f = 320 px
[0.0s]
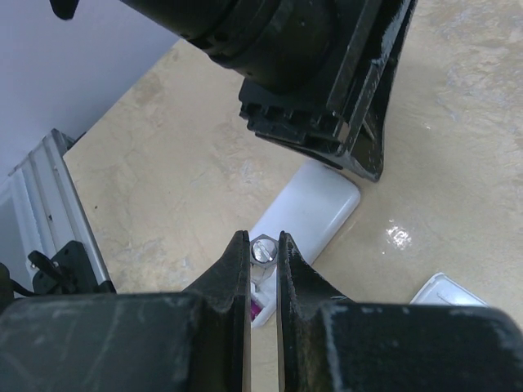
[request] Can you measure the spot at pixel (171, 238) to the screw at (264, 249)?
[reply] about 19.6 cm
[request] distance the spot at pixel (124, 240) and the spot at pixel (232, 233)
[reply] about 12.8 cm
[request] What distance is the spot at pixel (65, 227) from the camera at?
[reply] about 37.3 cm
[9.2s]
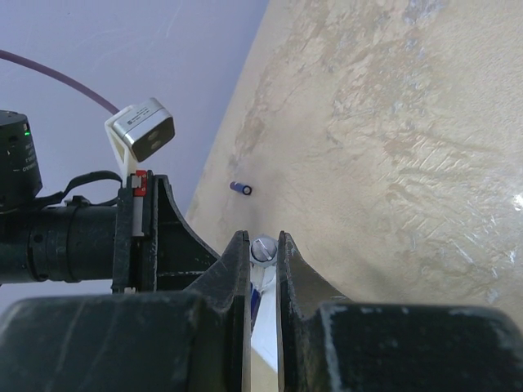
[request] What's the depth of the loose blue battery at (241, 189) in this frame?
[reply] about 33.5 cm
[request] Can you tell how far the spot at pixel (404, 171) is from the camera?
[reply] about 16.7 cm
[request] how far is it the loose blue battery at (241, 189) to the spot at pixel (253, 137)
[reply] about 7.2 cm
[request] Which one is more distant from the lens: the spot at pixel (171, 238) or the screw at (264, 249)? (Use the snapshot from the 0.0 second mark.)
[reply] the spot at pixel (171, 238)
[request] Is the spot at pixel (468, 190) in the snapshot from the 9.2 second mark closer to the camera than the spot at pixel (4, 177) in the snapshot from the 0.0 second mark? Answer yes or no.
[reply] yes
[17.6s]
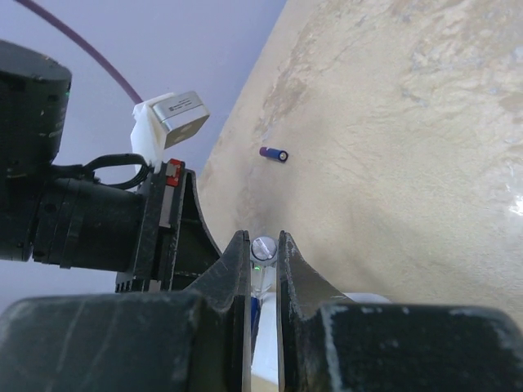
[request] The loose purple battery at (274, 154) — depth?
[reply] about 29.8 cm
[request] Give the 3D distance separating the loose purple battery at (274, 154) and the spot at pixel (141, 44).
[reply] about 27.8 cm
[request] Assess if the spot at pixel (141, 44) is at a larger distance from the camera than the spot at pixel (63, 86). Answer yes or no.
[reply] yes
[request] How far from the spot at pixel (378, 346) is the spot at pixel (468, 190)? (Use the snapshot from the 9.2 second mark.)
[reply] about 12.9 cm
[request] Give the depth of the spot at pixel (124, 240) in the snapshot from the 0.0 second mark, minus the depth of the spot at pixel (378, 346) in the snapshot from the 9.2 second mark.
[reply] 30.2 cm
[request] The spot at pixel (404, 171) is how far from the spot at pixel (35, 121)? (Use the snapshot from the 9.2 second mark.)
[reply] about 51.1 cm
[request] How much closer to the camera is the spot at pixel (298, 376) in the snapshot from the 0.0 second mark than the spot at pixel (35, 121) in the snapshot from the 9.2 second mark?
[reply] 39.9 cm
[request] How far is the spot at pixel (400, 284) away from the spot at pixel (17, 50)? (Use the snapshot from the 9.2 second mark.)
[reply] about 53.8 cm
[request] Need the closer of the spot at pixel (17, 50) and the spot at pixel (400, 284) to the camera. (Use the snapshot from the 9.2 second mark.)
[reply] the spot at pixel (400, 284)
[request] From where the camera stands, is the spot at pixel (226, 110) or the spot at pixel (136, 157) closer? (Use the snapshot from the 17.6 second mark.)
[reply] the spot at pixel (136, 157)
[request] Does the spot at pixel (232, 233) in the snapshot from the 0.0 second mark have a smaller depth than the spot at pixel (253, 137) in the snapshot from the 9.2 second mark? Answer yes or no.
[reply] yes
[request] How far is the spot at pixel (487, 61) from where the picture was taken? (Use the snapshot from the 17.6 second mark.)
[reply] about 16.1 cm
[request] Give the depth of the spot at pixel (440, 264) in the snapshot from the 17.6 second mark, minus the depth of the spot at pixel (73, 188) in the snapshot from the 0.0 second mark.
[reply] -25.0 cm
